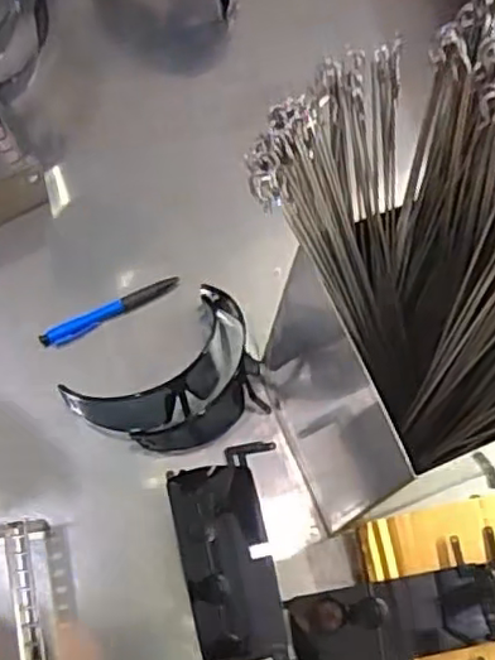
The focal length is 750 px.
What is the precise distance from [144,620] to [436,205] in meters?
0.870

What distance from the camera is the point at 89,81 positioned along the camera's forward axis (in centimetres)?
79.6

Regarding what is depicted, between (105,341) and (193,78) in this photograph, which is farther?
(193,78)

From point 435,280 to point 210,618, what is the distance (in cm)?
35.2

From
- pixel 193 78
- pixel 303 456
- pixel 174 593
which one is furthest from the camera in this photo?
pixel 174 593

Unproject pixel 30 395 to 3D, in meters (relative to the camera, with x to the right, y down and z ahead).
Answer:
(-0.177, 0.055, 0.600)

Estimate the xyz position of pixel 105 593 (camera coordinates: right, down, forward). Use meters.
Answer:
(-0.221, 0.410, 1.105)

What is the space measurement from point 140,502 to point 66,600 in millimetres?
596

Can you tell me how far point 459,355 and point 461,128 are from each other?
135mm

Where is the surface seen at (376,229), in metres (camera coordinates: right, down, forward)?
(0.075, -0.056, 0.460)

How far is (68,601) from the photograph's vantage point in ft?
1.744

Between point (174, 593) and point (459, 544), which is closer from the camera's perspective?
point (459, 544)

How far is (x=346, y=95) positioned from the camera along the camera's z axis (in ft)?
1.323

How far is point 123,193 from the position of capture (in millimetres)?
731

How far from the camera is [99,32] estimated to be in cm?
81.0

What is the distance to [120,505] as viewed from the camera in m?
1.119

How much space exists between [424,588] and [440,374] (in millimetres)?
239

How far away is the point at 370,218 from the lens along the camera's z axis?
45.8 centimetres

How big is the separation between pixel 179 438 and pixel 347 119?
272 mm

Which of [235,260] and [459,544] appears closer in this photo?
[459,544]

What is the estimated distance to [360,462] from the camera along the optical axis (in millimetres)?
621

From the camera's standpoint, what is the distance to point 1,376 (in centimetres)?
61.4

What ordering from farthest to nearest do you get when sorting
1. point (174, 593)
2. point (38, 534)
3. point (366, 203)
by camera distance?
1. point (174, 593)
2. point (38, 534)
3. point (366, 203)
